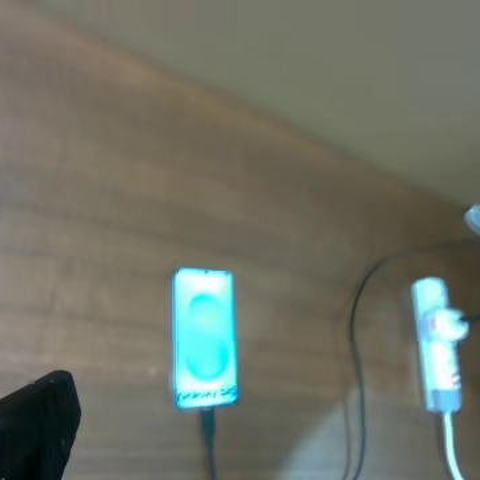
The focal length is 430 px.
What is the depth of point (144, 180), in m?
0.489
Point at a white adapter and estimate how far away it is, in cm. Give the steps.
Position in the image: (440, 324)
Edges: (436, 278), (451, 411)
Size in the image = sqrt((451 - 436)^2 + (411 - 278)^2) = 134 px
Real size ≈ 20.6 cm
Distance from the camera = focal length * real size / size in the image = 430 * 20.6 / 134 = 66.1 cm
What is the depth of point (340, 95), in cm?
59.5
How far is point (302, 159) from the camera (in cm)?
65.4
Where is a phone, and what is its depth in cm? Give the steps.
Position in the image: (203, 287)
Edges: (203, 269), (206, 406)
Size in the image = sqrt((206 - 203)^2 + (406 - 269)^2) = 137 px
Real size ≈ 14.6 cm
Distance from the camera = focal length * real size / size in the image = 430 * 14.6 / 137 = 45.8 cm
